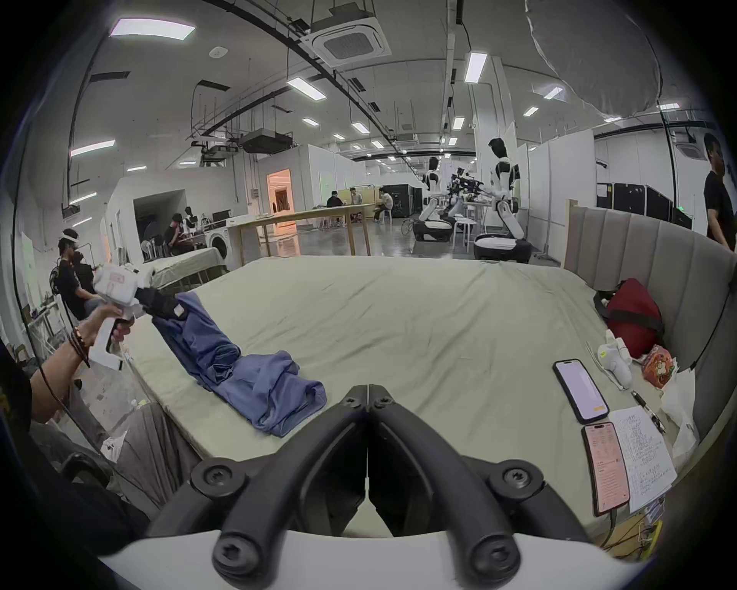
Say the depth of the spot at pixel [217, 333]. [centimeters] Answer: Depth: 37.1 cm.
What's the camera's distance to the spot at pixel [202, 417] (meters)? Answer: 0.280 m or so.
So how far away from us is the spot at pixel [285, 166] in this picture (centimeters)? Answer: It's roughly 651.8 cm from the lens.
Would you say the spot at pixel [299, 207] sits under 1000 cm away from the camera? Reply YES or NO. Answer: YES.
